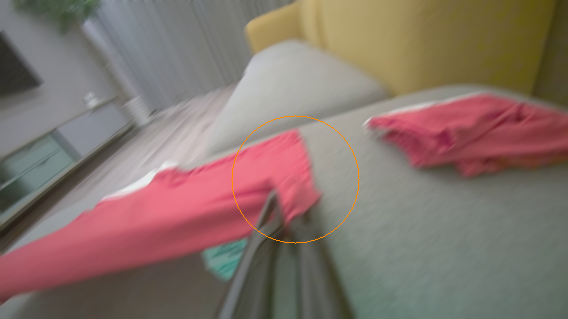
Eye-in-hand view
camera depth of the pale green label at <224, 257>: 0.12 m
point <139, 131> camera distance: 2.88 m
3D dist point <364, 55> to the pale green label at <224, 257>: 0.81 m
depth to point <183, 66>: 3.51 m
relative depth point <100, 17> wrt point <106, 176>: 1.30 m
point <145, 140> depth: 2.40 m
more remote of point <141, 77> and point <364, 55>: point <141, 77>
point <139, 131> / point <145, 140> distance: 0.62 m
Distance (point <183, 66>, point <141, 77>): 0.74 m
